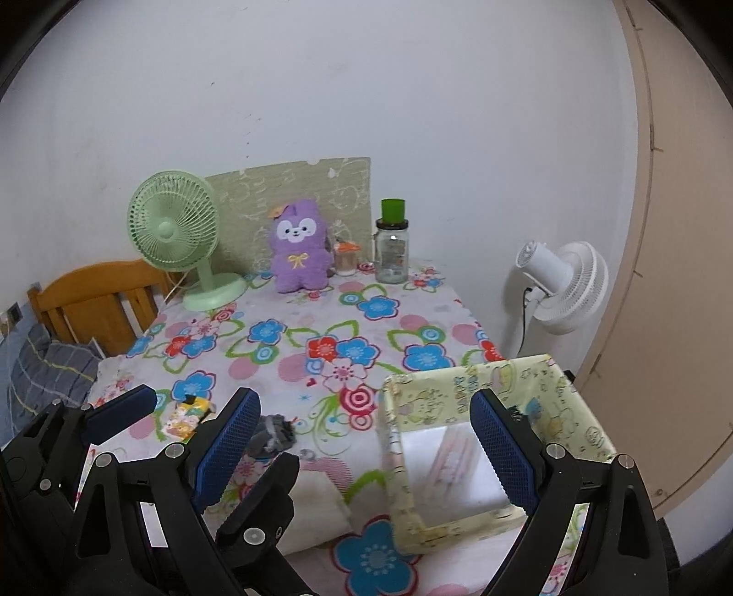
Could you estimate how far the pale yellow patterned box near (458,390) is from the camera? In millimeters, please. 274 millimeters
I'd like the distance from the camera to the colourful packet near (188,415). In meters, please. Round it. 0.30 meters
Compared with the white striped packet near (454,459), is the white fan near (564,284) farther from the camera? Yes
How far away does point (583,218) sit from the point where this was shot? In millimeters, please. 741 millimeters
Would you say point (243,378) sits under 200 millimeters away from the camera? No
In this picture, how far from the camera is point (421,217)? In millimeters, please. 717 millimeters
